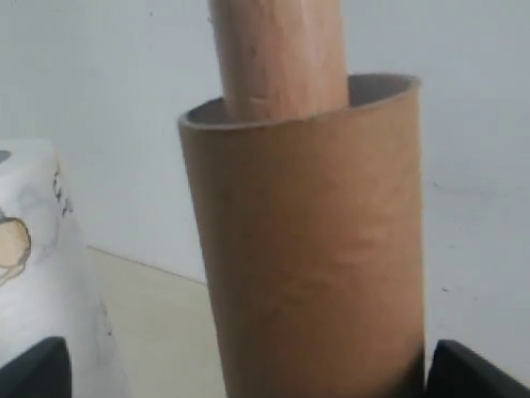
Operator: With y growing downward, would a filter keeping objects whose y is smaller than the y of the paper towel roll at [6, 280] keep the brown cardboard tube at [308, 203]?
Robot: yes
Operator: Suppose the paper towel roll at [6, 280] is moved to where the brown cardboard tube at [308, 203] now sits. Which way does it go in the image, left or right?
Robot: right
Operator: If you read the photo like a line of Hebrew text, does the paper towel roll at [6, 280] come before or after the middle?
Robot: after
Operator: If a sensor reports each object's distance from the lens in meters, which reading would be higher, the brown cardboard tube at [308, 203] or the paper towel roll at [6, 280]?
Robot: the paper towel roll
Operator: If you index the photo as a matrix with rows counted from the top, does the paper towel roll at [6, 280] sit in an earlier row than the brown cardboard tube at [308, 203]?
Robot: no
